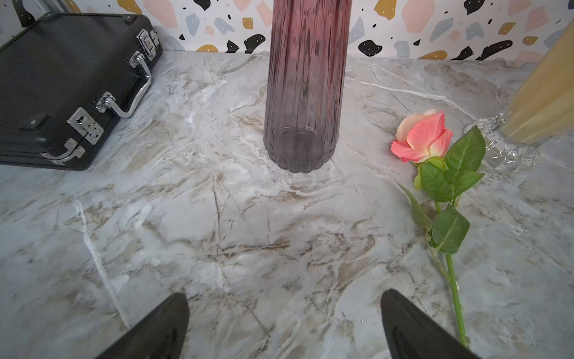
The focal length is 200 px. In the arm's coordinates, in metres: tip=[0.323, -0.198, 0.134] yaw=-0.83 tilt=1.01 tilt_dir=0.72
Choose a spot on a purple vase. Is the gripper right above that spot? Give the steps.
Purple vase: pixel (309, 30)
Where the gripper would land: (280, 309)
Error right in the picture ≈ 0.021 m
Error up in the picture ≈ 0.177 m
Picture right, in the arm's axes = (cos(yaw), sin(yaw)) = (cos(-0.83), sin(-0.83)) = (0.675, -0.738)
Picture up, in the arm's axes = (-sin(yaw), cos(yaw)) = (0.738, 0.675)
Move = error right × picture right + error up × picture up = 0.021 × (0.675, -0.738) + 0.177 × (0.738, 0.675) = (0.145, 0.104) m
Target = tip + move = (0.323, -0.198) + (0.145, 0.104) = (0.468, -0.094) m
Distance to move = √(0.145² + 0.104²) = 0.178 m
Lined up (within 0.02 m)? 0.178 ≥ 0.02, so no
